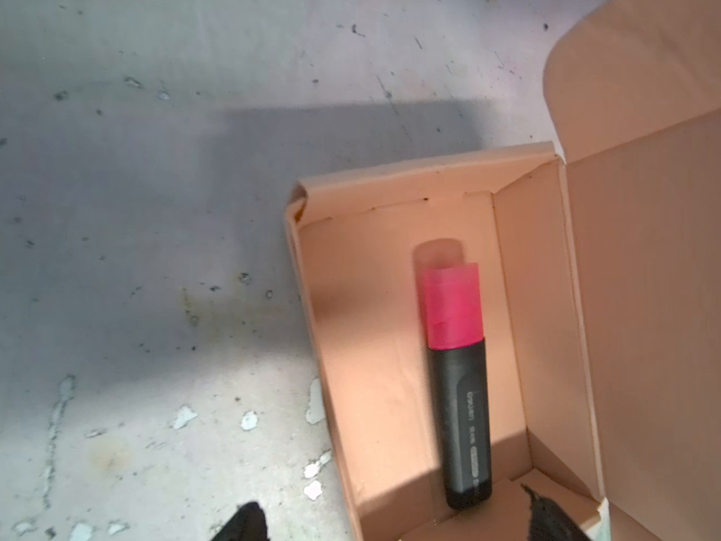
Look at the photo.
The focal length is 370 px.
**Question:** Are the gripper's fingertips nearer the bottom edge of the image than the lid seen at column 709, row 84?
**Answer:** yes

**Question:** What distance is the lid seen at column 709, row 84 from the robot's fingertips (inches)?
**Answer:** 4.8 in

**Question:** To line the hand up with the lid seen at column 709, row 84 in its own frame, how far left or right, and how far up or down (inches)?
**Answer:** right 2.9 in, up 3.5 in

